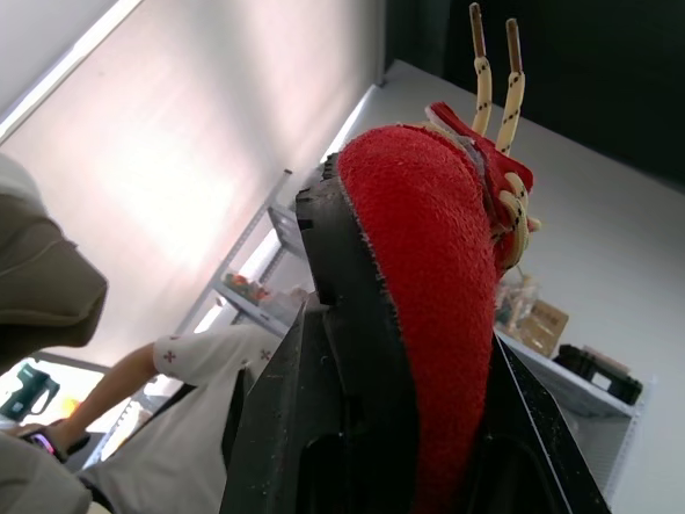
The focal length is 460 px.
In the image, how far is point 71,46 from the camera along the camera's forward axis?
3.462 ft

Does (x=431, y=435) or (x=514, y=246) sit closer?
(x=431, y=435)

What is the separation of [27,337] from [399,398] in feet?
0.680

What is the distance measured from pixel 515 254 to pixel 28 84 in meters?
1.245

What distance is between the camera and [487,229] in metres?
0.073

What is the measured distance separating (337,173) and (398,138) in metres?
0.012

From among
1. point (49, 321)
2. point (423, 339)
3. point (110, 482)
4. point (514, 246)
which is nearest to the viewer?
point (423, 339)

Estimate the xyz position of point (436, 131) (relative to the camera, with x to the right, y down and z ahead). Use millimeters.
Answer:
(18, -24, 86)

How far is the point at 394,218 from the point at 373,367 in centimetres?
2.0

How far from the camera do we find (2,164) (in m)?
0.205

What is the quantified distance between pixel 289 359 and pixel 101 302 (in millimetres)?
169

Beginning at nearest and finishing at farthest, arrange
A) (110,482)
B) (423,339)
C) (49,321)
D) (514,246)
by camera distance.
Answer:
(423,339), (514,246), (49,321), (110,482)

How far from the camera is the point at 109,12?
42.94 inches

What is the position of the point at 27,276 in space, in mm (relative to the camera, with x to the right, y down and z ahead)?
(-127, 8, 180)

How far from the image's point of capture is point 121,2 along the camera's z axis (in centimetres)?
110.4

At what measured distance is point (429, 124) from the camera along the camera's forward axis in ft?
0.296

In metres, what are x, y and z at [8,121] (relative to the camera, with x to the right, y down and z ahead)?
(-0.739, -0.300, 0.994)

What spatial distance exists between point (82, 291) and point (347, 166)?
170mm

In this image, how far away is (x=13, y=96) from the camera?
99.9 cm

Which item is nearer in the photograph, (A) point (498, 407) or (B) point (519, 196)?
(A) point (498, 407)

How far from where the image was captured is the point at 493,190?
0.085 metres

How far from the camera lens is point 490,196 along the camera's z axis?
86 millimetres

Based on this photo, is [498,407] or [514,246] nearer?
[498,407]
